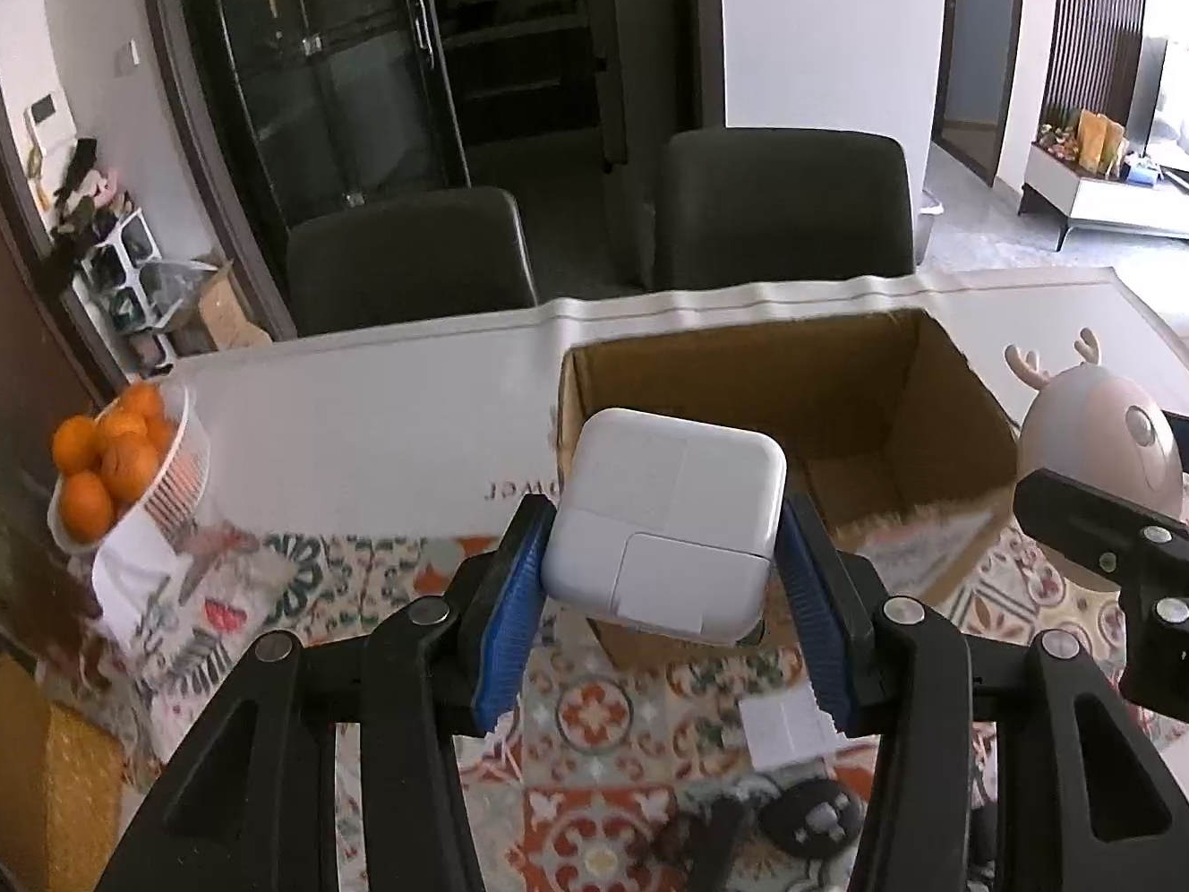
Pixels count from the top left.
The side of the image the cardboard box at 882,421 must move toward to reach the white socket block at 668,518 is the left.
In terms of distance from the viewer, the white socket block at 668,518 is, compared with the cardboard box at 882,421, closer.
